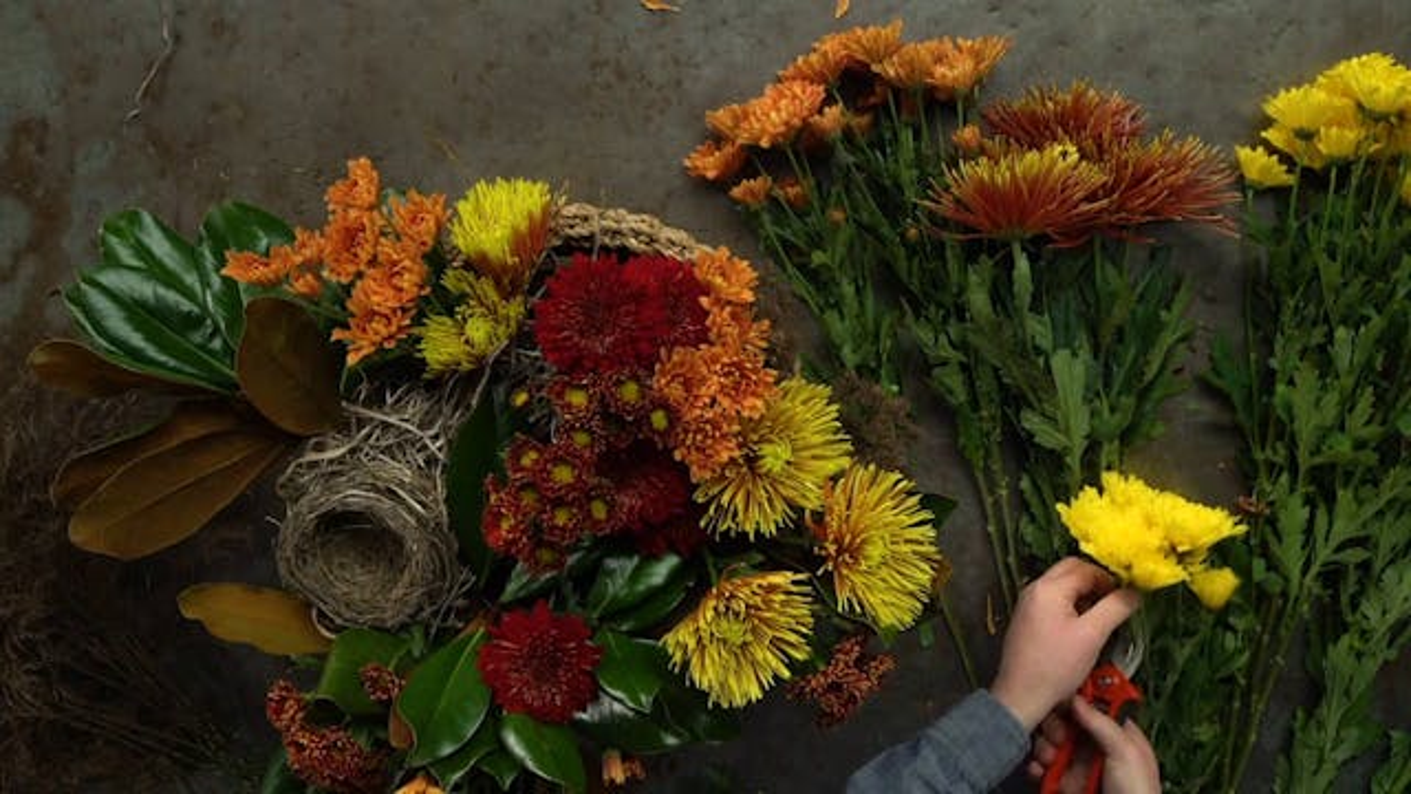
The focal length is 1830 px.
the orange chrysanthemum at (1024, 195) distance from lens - 117.2 cm.
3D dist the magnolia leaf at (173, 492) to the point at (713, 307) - 36.8 cm.
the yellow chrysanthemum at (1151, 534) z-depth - 111.8 cm.
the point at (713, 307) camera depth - 106.5 cm.
